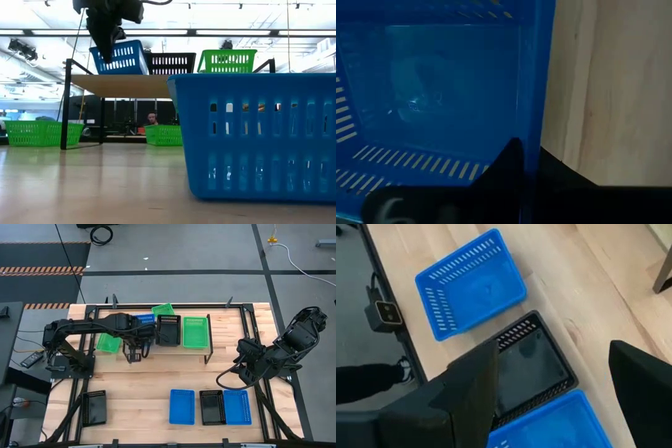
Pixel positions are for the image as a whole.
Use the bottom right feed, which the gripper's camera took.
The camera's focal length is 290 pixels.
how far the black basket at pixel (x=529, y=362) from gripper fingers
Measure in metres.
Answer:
0.33m
